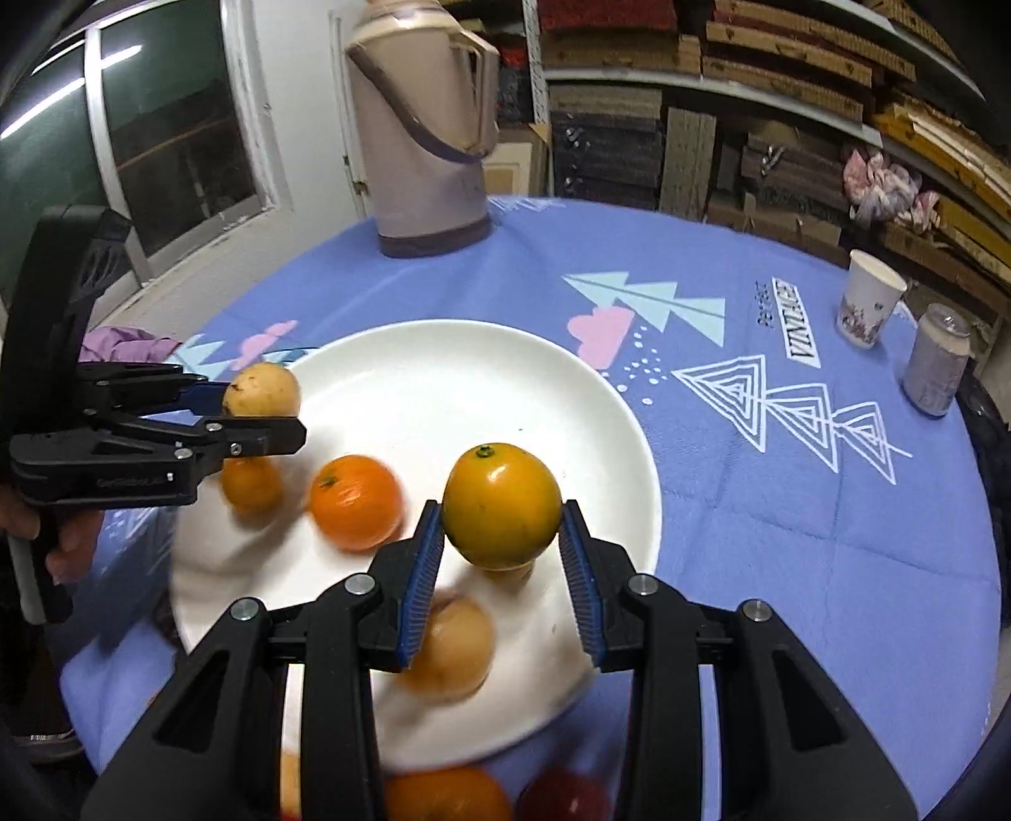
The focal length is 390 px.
The yellow-orange citrus at (501, 506) has a width of 4 centimetres.
Of the yellow-orange citrus at (501, 506) and the plate at (443, 367), the camera is farther from the plate.
The real-world distance between the plate at (443, 367) and the yellow-orange citrus at (501, 506) is approximately 16 centimetres.
